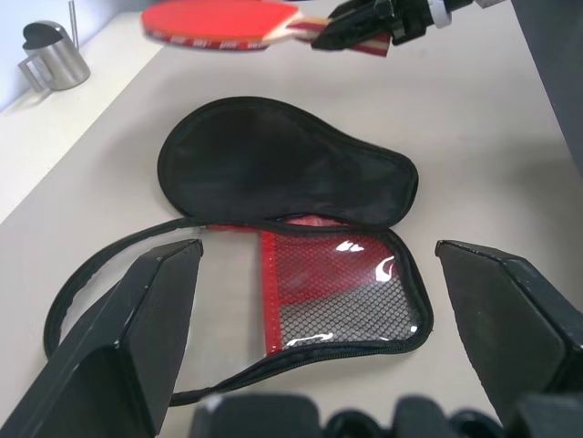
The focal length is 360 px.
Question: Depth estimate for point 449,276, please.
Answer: Roughly 9.9 cm.

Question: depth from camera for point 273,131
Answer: It's 40.1 cm away.

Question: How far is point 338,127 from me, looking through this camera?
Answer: Maybe 41.0 cm.

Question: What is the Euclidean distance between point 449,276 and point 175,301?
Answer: Estimated: 7.2 cm.

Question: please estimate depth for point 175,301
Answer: 8.1 cm from the camera.

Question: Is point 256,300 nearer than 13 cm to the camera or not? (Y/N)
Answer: N

